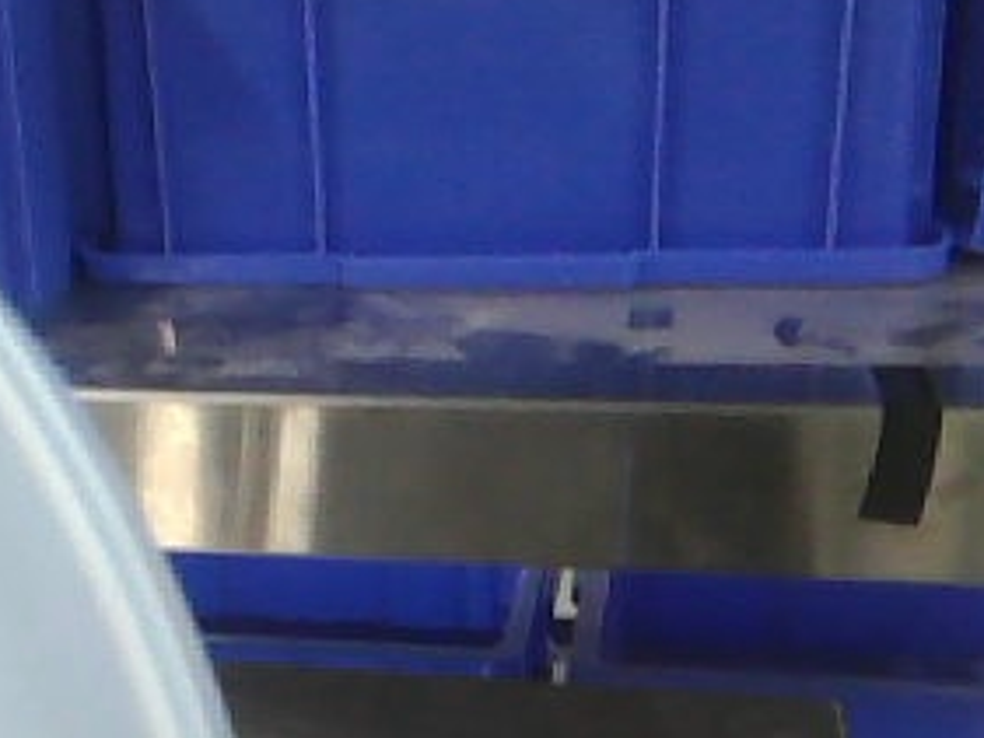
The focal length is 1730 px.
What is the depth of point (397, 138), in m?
0.71
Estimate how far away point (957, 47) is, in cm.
67.8
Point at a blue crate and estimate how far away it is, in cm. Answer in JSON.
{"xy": [579, 54], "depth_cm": 68.4}
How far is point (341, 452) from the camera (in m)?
0.58
